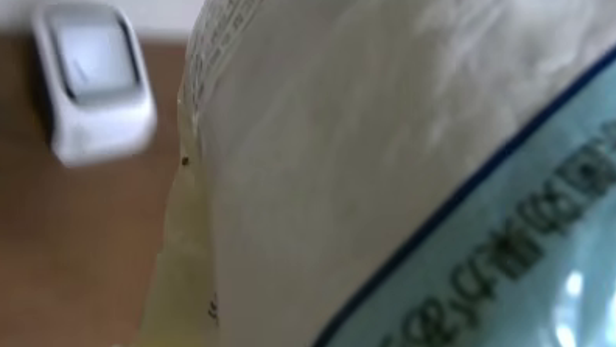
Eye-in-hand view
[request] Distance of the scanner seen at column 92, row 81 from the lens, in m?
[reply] 0.449 meters
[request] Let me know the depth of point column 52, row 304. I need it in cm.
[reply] 42.2 centimeters
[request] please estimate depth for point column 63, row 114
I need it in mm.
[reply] 421 millimeters
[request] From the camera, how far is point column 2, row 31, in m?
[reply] 0.496 meters
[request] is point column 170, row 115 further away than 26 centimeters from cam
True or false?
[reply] true
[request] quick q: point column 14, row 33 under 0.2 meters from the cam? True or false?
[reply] false
